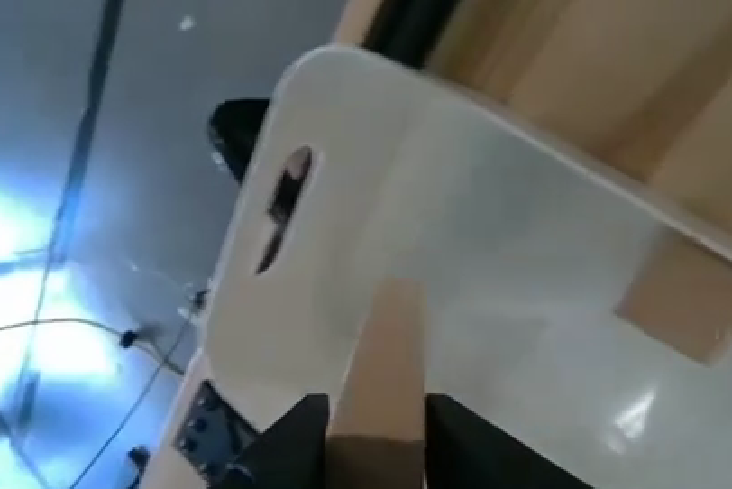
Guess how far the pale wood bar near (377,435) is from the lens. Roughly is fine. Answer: 9 cm from the camera.
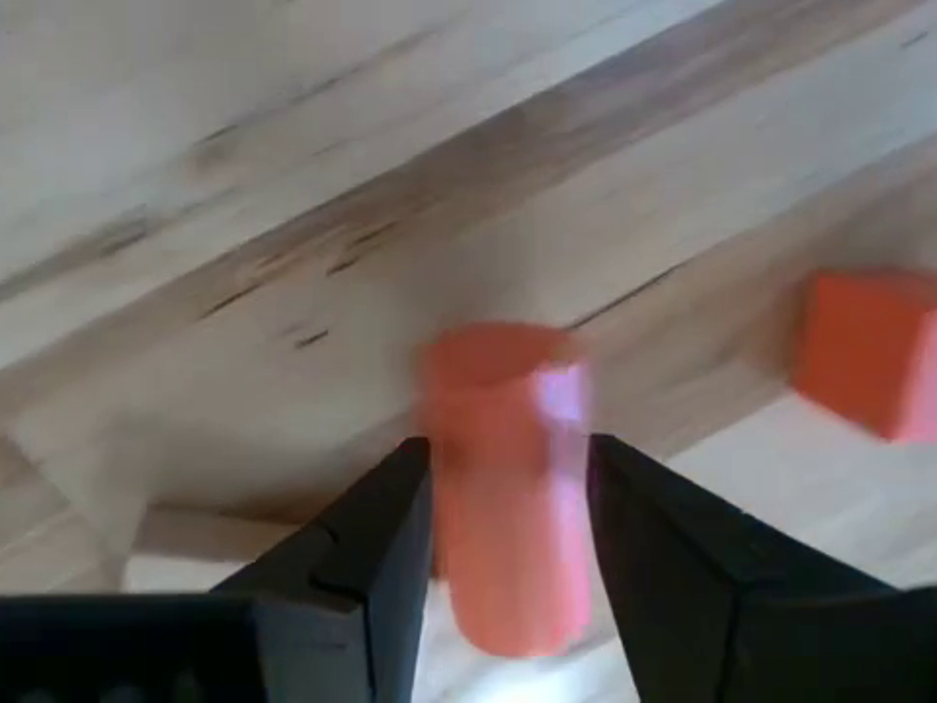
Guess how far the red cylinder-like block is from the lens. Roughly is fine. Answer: 12 cm from the camera.
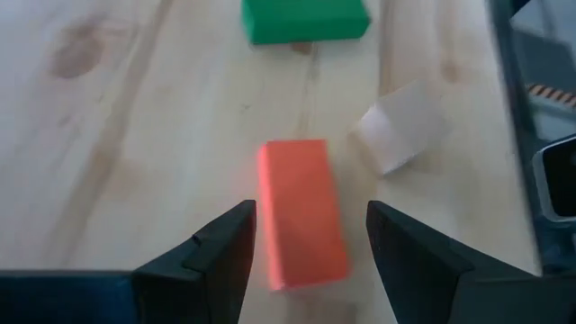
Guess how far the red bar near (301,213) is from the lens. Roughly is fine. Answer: 12 cm from the camera.
